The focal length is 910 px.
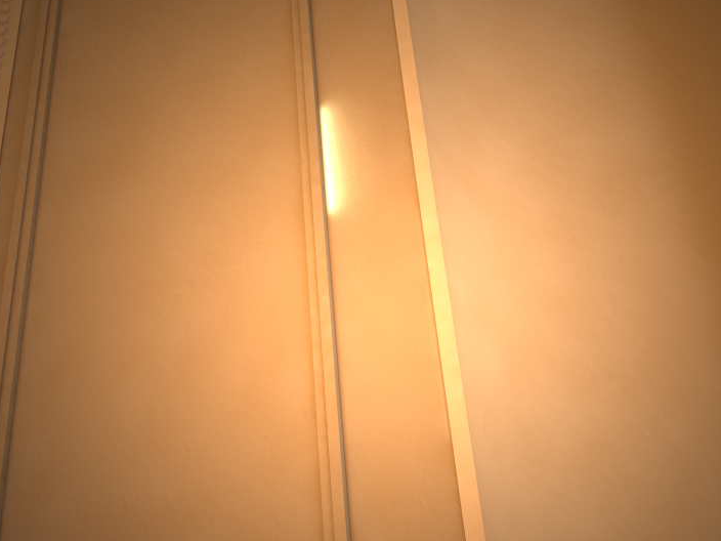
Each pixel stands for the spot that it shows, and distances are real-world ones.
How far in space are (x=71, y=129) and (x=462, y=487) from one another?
1.27m

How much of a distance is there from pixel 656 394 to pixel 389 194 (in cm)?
62

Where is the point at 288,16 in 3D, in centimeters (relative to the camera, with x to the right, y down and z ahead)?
(-16, -56, 205)

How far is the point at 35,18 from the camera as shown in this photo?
232 centimetres

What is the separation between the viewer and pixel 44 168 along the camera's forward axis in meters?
2.05

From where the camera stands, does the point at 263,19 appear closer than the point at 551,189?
No

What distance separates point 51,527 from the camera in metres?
1.59

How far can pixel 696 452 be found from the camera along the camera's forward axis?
1.61m

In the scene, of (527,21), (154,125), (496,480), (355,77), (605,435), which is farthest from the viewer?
(527,21)

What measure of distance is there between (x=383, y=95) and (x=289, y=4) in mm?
409

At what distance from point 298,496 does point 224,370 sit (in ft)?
0.97

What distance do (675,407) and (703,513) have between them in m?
0.20

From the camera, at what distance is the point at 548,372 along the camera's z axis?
5.39 ft

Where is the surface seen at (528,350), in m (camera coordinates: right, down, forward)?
(0.31, 0.15, 1.65)

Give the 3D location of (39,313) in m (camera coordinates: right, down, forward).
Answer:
(-0.65, 0.09, 1.84)

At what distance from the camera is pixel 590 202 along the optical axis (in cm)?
190

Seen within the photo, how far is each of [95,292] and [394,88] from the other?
2.37 ft

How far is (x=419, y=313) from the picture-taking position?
1.54 meters

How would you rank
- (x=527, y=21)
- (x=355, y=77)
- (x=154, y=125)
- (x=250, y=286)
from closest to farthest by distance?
(x=250, y=286), (x=355, y=77), (x=154, y=125), (x=527, y=21)

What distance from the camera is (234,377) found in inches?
64.3

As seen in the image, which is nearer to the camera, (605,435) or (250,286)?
(605,435)

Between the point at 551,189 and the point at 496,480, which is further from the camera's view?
the point at 551,189

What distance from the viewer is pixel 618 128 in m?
2.00
